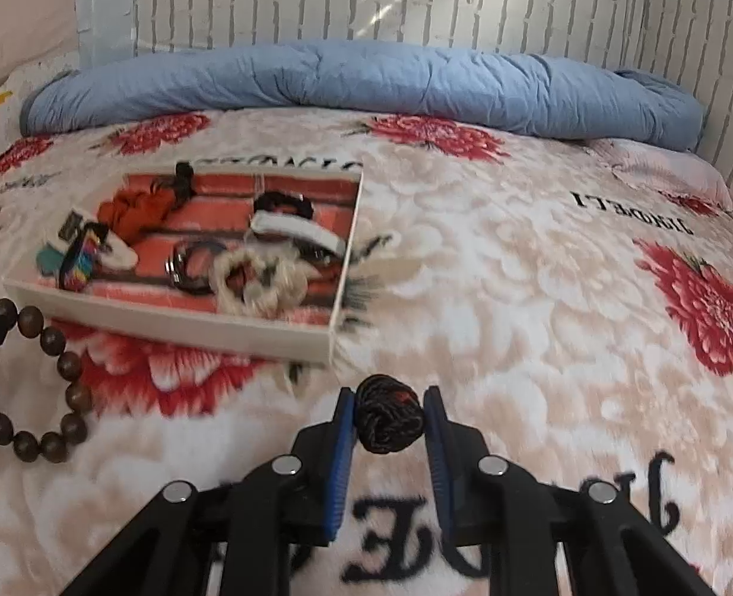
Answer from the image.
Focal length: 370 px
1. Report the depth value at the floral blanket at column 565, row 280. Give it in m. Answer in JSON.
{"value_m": 0.31}
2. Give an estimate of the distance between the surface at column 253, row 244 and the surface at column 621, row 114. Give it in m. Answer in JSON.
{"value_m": 0.83}
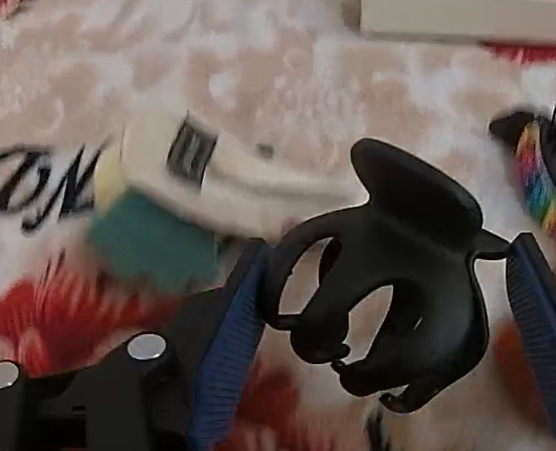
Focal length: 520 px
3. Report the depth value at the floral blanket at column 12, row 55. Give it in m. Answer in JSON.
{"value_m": 0.31}
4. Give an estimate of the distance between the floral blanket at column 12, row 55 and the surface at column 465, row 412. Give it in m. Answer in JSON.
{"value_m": 0.33}
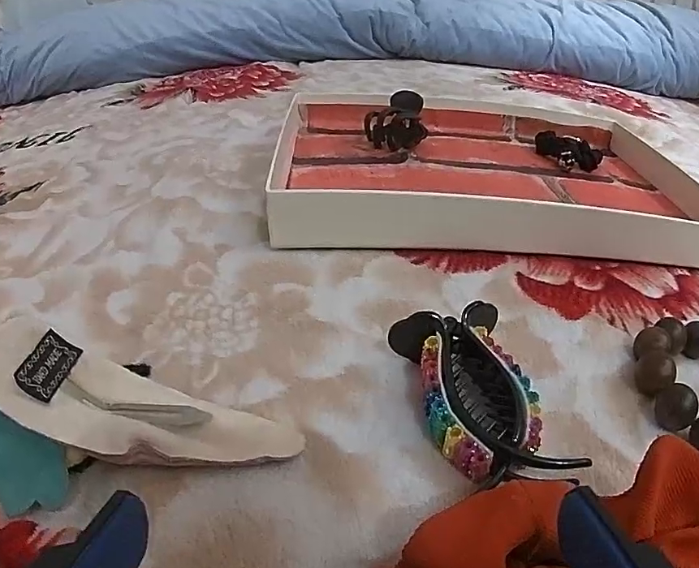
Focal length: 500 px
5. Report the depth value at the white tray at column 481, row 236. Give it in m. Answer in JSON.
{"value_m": 0.28}
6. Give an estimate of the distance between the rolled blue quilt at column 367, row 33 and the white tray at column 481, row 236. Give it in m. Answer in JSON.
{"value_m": 0.68}
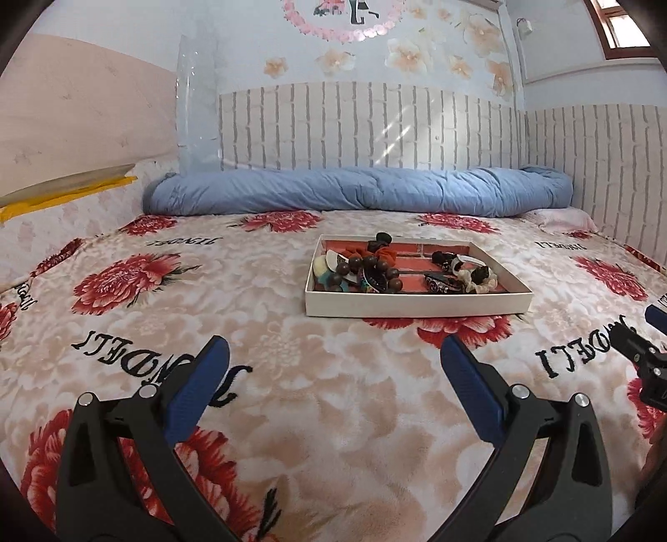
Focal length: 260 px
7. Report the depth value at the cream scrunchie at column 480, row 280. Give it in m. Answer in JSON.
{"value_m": 0.36}
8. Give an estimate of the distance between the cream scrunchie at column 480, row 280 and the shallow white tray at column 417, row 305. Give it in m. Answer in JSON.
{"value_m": 0.14}
